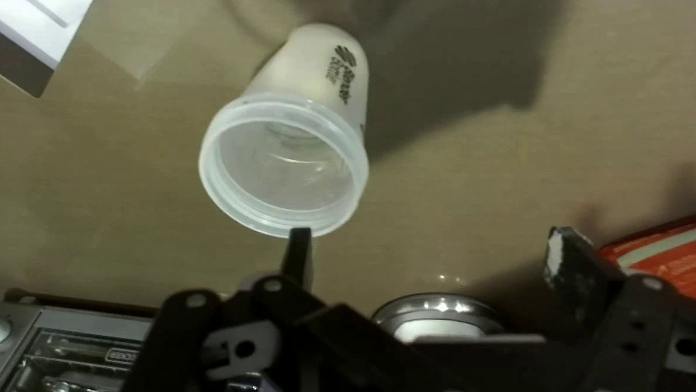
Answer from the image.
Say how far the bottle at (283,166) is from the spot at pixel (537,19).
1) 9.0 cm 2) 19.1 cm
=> 2
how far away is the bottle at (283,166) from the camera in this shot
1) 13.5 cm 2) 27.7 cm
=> 2
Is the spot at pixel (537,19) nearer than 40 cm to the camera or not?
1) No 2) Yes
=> 2
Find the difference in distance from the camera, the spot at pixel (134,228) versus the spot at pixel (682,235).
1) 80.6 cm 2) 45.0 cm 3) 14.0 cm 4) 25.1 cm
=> 3
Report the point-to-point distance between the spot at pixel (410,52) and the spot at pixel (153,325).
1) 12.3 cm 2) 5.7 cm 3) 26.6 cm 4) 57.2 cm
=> 3
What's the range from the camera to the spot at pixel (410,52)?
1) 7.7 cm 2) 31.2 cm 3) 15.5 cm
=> 2
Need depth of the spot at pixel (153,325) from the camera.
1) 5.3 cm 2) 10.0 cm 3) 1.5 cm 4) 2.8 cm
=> 2
